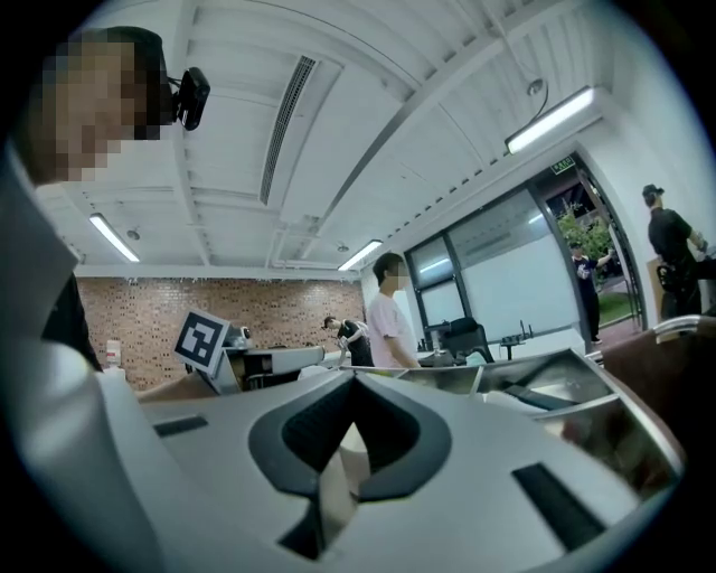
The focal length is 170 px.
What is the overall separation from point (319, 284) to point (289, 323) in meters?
1.091

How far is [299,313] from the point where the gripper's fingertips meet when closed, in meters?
3.534

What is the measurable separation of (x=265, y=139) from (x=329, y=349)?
351.5 cm

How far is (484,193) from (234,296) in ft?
15.526

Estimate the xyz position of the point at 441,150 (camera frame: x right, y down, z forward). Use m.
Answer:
(0.951, -1.558, 1.547)

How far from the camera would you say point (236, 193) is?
5.199 feet

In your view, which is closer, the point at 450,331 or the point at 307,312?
the point at 450,331

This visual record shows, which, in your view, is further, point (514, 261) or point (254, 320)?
point (254, 320)

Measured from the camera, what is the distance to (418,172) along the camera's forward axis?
1.871m

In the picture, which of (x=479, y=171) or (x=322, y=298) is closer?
(x=479, y=171)

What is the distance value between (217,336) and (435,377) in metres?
0.509

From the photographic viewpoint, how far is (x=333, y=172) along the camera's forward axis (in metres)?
1.463

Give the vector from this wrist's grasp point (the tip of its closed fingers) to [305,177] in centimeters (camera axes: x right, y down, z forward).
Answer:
(-51.1, -109.2, 133.3)

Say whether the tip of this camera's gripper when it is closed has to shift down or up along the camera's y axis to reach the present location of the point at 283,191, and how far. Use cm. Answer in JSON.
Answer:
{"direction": "up", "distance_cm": 106.4}

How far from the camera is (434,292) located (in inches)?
113.33

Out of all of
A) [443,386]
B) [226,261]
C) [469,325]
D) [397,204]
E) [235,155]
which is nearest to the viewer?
[443,386]

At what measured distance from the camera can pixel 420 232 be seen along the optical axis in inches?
112.91

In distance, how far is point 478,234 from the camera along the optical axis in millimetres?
2302

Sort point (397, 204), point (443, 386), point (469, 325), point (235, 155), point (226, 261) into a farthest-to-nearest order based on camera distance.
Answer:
point (226, 261)
point (397, 204)
point (469, 325)
point (235, 155)
point (443, 386)

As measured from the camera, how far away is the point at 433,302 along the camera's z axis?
288.1 centimetres

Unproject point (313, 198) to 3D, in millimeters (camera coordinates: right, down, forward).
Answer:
(-512, -964, 1744)

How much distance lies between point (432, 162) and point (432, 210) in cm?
95.1

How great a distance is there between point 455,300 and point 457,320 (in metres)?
0.978

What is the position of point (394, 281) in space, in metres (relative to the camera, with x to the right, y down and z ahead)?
(0.223, -0.019, 1.065)

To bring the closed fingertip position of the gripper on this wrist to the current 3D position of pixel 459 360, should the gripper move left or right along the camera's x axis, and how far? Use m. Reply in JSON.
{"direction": "right", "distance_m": 0.985}

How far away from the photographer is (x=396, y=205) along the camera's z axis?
245.7 cm

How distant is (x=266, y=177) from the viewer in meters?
1.404
